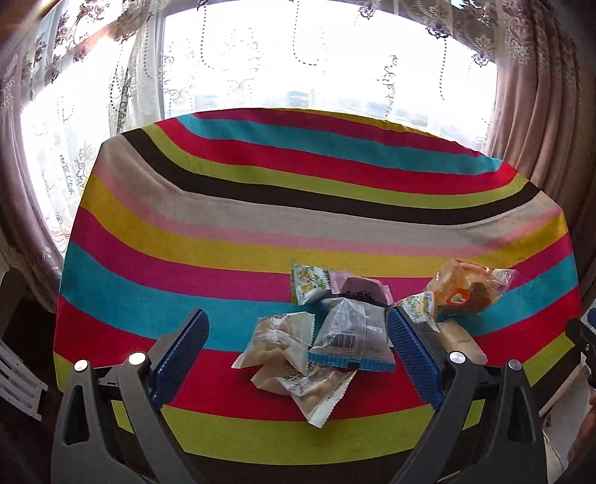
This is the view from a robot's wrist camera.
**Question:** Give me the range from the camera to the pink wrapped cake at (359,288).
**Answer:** 254 mm

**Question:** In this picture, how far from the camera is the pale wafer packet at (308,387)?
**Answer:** 160 mm

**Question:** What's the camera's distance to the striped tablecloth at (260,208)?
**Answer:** 361 mm

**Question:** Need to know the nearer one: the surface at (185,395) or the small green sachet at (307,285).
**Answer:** The surface at (185,395)

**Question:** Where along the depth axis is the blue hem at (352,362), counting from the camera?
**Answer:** 177 mm

